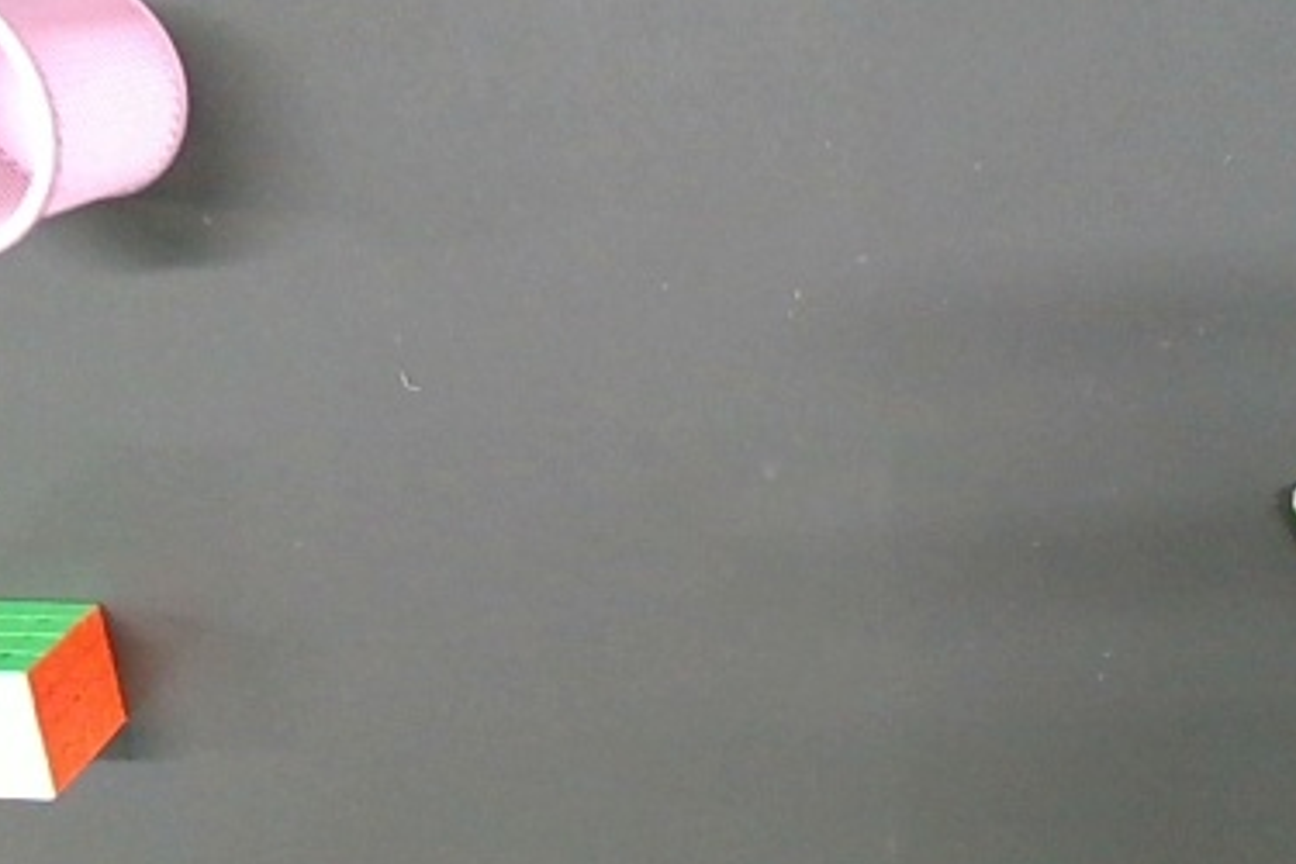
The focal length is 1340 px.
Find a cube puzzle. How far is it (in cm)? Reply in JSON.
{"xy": [1, 703], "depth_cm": 52.2}
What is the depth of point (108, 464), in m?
0.54
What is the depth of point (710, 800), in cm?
59.9
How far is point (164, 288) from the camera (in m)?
0.51
